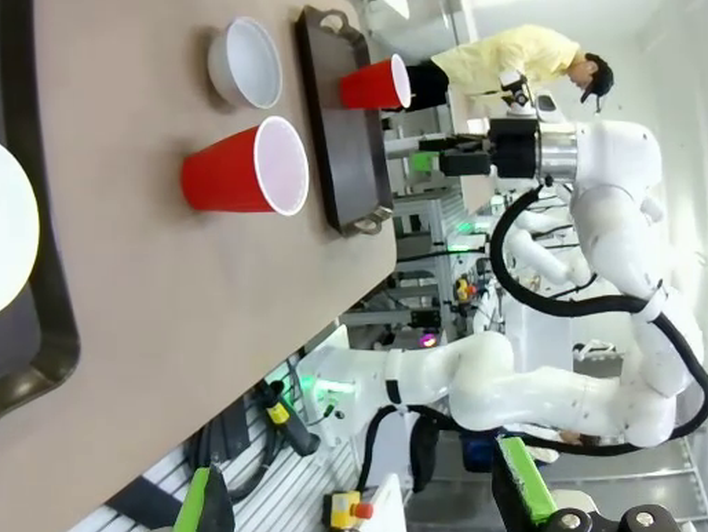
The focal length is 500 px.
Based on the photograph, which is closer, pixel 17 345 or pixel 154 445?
pixel 17 345

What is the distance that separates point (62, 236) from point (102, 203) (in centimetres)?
6.4

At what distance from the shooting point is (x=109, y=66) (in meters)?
0.439

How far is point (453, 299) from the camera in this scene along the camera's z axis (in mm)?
2725

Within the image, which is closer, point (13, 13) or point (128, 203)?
point (13, 13)

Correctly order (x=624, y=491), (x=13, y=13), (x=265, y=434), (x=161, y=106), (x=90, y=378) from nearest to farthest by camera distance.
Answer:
1. (x=13, y=13)
2. (x=90, y=378)
3. (x=161, y=106)
4. (x=265, y=434)
5. (x=624, y=491)

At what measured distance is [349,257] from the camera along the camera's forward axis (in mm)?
1042

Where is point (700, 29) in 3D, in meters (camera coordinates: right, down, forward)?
(2.854, -1.926, 3.055)

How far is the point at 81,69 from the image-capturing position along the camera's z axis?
15.81 inches

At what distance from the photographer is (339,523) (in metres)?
1.145

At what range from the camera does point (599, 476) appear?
134.89 inches

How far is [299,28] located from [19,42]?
598 mm

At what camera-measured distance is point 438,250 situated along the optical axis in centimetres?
276.3

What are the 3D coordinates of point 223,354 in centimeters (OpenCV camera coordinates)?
(-16.9, 11.6, 63.0)

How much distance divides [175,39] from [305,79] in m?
0.312

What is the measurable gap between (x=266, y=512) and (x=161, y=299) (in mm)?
636

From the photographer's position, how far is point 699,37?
3.109 meters

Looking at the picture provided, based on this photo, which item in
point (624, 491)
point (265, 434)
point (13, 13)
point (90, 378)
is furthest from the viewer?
point (624, 491)

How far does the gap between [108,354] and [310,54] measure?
1.986 feet

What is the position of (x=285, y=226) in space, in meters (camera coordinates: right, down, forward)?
(-0.113, -0.066, 0.825)

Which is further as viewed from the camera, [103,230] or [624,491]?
[624,491]

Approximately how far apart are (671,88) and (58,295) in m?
4.911

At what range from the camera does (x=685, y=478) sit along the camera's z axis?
10.394 feet
